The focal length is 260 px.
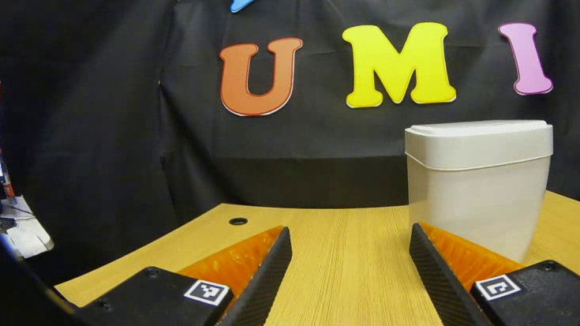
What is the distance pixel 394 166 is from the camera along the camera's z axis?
2.170 feet

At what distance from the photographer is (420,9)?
0.572 m

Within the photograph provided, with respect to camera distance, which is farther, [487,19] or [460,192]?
[487,19]

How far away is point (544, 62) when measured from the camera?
416mm

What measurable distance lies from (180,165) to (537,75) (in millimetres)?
1234

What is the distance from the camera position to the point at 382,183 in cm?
68.6

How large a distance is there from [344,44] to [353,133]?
0.307 m

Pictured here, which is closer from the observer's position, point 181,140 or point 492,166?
point 492,166

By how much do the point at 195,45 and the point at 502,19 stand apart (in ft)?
3.503

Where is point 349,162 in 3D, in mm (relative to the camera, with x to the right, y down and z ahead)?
(168, -1, 698)

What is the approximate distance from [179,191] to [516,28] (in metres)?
1.312

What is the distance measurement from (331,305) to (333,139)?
1.683 ft

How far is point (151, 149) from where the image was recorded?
784 mm

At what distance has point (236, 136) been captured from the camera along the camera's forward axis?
31.01 inches

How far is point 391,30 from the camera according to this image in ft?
1.997

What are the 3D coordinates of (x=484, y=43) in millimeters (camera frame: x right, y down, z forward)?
(578, -402, 512)

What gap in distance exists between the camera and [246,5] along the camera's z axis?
0.723 m

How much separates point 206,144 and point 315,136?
36.4cm

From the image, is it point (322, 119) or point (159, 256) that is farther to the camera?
point (322, 119)

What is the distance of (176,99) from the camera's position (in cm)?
79.7

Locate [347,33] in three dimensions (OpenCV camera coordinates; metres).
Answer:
(0.157, -0.439, 0.649)
